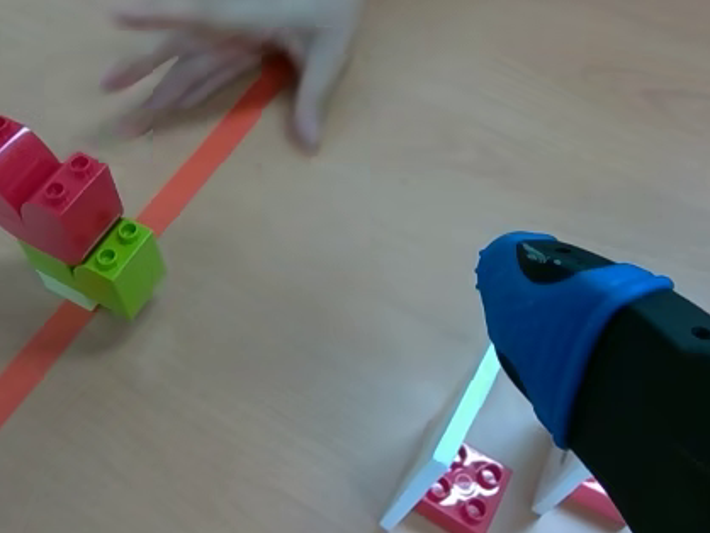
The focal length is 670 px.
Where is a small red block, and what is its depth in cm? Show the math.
Position in the image: (459, 503)
Endpoints: (445, 528), (490, 458)
Span in pixels = sqrt((490 - 445)^2 + (528 - 458)^2) = 83 px
True span ≈ 3.6 cm
Depth = focal length * true span / span in pixels = 670 * 3.6 / 83 = 29.1 cm
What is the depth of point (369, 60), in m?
0.458
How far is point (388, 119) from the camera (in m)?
0.427
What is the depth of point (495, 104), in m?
0.432
